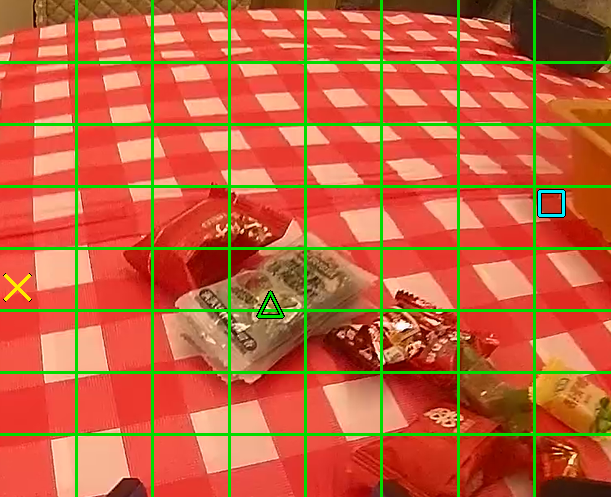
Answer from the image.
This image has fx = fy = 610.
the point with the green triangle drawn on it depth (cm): 24.7
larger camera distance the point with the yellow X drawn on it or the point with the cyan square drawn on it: point with the cyan square drawn on it
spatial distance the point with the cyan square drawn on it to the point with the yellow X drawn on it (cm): 32.5
